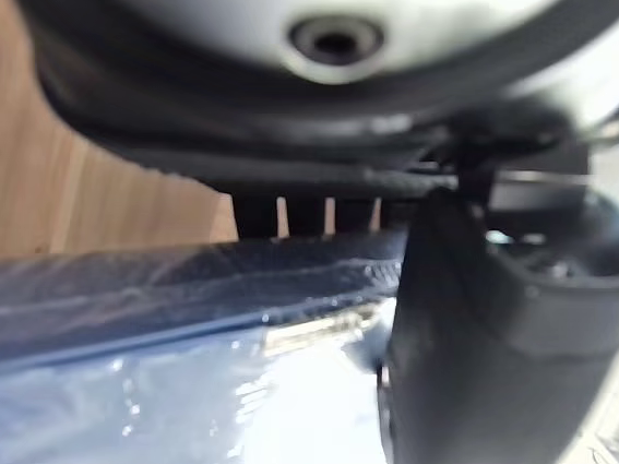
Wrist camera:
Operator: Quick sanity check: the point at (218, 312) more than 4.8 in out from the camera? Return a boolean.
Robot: false
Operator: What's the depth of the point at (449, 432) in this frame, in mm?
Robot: ~60 mm
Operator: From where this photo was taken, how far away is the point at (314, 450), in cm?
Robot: ~9.4 cm
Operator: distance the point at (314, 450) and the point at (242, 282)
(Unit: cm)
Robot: ~5.7 cm
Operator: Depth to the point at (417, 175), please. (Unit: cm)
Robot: ~6.7 cm
